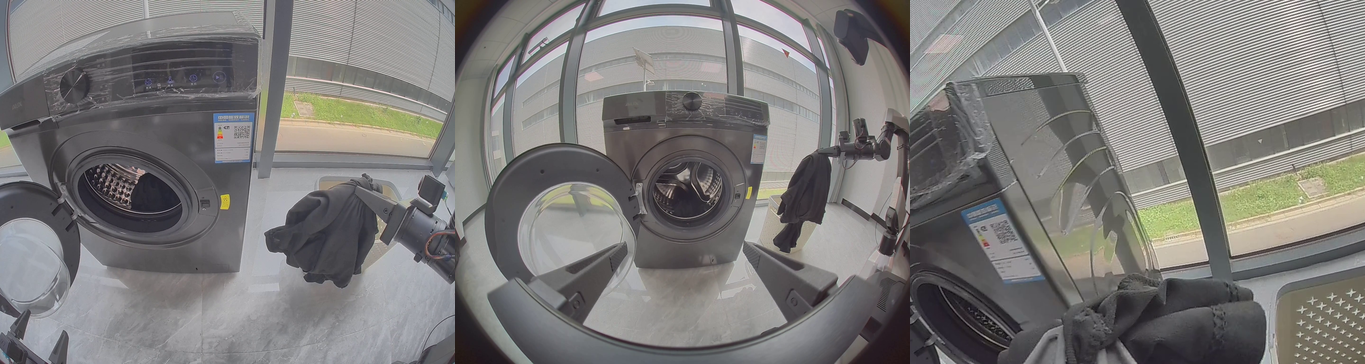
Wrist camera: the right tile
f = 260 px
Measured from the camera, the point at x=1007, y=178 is 25.0 cm away.
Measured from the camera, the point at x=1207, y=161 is 75.9 cm away.
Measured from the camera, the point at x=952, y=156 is 21.7 cm away.
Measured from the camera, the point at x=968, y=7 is 75.1 cm away.
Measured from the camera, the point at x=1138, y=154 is 87.6 cm away.
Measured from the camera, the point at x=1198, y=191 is 76.3 cm away.
